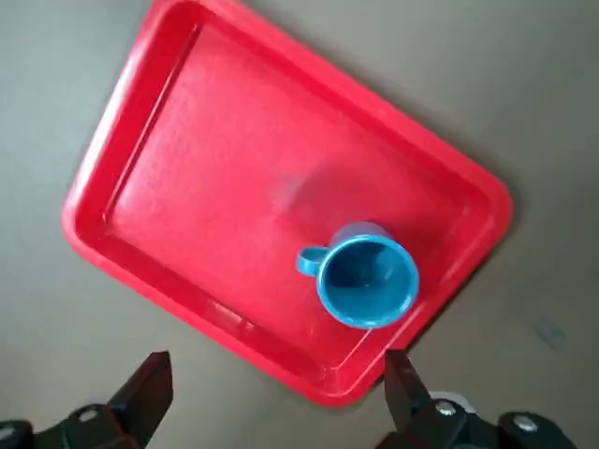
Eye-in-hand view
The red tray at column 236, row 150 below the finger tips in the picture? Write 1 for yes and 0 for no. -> 0
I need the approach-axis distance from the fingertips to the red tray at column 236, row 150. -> 18.5 centimeters
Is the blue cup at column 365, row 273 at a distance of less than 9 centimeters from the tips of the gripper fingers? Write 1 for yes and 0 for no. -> 0
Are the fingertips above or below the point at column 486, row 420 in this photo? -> above
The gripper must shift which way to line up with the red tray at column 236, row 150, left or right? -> left
